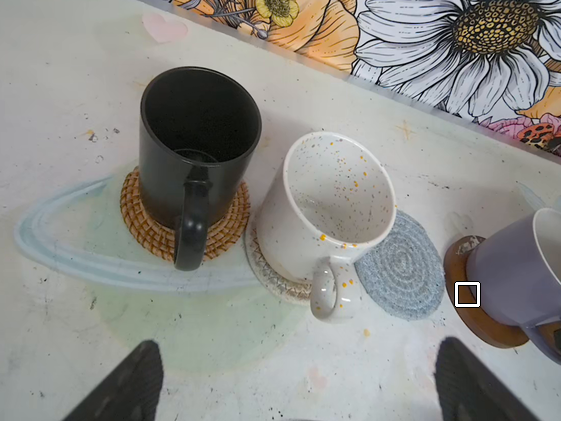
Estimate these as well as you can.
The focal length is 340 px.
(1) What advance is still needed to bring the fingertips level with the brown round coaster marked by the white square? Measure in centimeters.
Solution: 19.4
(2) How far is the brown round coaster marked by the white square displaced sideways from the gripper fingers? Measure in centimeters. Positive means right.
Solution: 17.2
